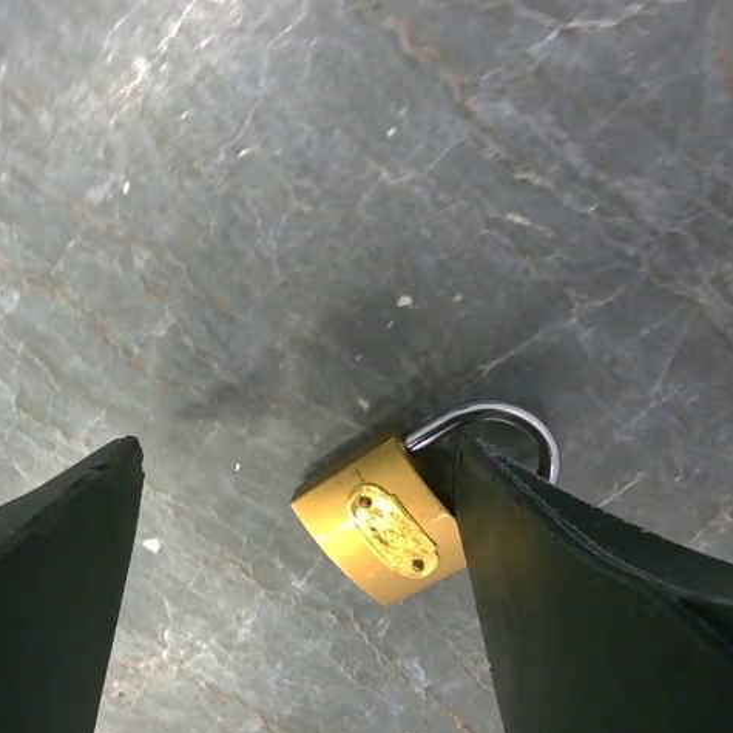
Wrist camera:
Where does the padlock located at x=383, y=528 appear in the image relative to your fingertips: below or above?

below

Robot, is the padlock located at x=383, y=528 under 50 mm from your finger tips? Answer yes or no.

yes

